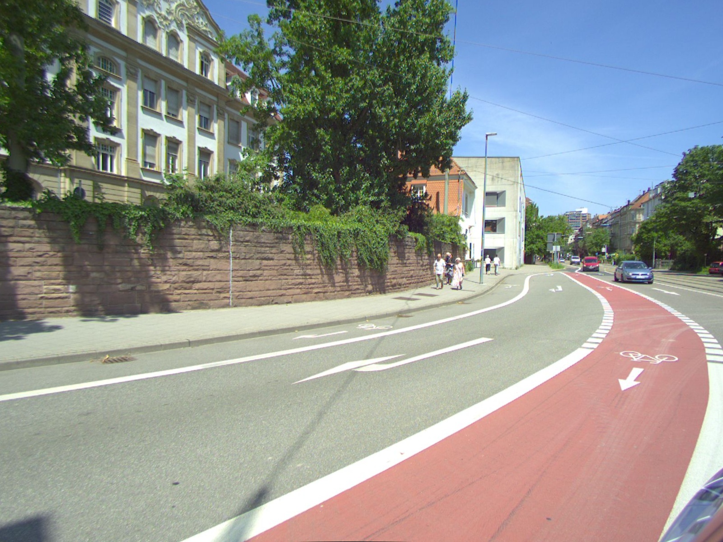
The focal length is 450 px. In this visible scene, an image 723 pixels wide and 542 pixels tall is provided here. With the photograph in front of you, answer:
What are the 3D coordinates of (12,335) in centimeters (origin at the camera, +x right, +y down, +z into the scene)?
(-620, 111, 791)

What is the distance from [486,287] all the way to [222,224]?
14839mm

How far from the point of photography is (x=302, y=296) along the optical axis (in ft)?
46.6

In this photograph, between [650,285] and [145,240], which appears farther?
[650,285]

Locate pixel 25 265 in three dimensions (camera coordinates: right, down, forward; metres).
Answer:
(-7.19, -0.11, 9.49)

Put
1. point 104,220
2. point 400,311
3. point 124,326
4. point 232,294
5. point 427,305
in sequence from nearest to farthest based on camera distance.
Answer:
point 124,326 → point 104,220 → point 232,294 → point 400,311 → point 427,305

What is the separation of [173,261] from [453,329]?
7099 millimetres

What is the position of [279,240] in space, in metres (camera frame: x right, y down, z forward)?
(-2.47, -0.87, 13.44)

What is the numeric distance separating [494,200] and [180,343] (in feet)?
177

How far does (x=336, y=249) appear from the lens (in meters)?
15.1

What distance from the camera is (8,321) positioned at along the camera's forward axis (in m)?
9.11

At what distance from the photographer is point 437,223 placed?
26.9 metres

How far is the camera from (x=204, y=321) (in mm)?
9987

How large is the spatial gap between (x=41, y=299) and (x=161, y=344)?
3978 millimetres

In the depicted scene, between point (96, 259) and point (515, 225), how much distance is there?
2075 inches

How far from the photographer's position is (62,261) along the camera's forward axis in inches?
388

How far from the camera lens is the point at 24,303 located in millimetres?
9512

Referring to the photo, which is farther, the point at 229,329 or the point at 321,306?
the point at 321,306

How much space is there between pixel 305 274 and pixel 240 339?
569 centimetres

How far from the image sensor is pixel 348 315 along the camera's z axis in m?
11.8

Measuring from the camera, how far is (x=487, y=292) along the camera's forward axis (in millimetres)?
21078

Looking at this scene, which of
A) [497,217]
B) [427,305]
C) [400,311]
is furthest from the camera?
[497,217]
